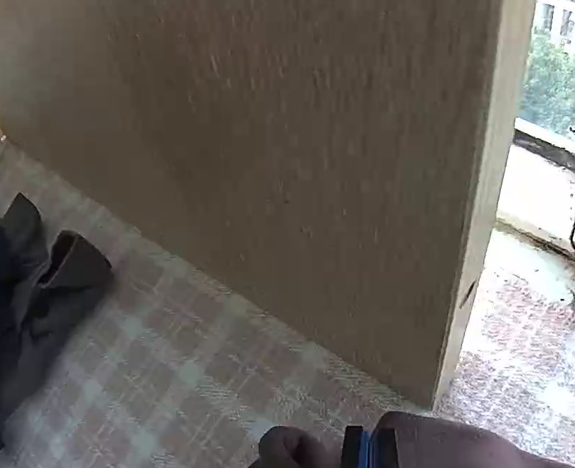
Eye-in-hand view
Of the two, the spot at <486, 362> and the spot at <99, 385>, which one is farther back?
The spot at <99, 385>

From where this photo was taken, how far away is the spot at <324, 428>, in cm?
15.9 centimetres

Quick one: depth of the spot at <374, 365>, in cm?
15.5 centimetres

